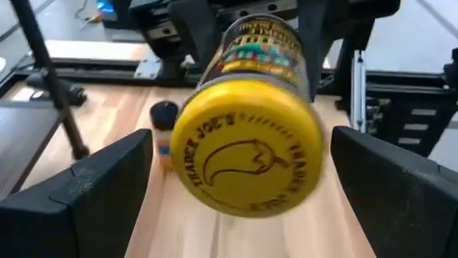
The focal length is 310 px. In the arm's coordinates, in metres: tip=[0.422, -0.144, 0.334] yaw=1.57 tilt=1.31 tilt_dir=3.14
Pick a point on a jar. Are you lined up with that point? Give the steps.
Jar: pixel (256, 123)
Spot straight below the gripper: (243, 141)
Gap right in the picture ≈ 0.001 m
Gap up in the picture ≈ -0.019 m (as if seen from straight overhead; perspective puts the point's pixel above the landing spot)
Picture right, in the arm's axes = (cos(yaw), sin(yaw)) = (cos(1.57), sin(1.57)) = (0.001, 1.000)
Picture up, in the arm's axes = (-sin(yaw), cos(yaw)) = (-1.000, 0.001)
Move = gap right * picture right + gap up * picture up = 0.001 * (0.001, 1.000) + (-0.019) * (-1.000, 0.001) = (0.019, 0.001) m
New position = tip + move = (0.422, -0.144) + (0.019, 0.001) = (0.441, -0.143) m
Length of the move = sqrt(0.019^2 + 0.001^2) = 0.019 m
Lined up (within 0.02 m)? 0.019 < 0.02, so yes
